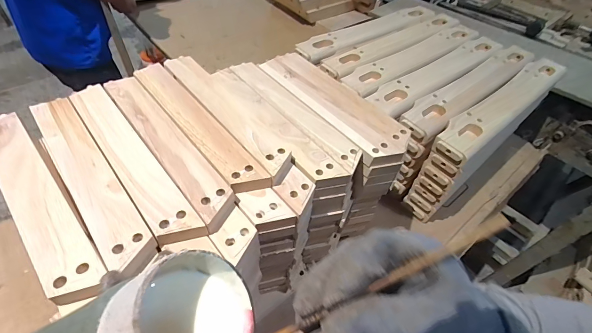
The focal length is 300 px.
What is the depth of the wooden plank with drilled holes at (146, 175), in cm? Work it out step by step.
Opposite edges: (91, 87), (185, 240)
Actual size ≈ 21.8 cm
Size in the image = √((185 − 91)² + (240 − 87)²) = 180 px
Distance = focal length × actual size / size in the image = 300 × 21.8 / 180 = 36.3 cm
